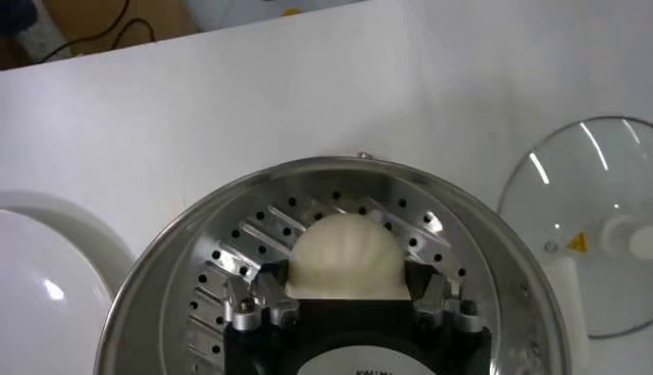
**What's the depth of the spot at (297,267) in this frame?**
The spot at (297,267) sits about 230 mm away.

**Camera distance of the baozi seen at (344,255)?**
222 mm, roughly.

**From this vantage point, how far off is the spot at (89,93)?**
It's 393 mm away.

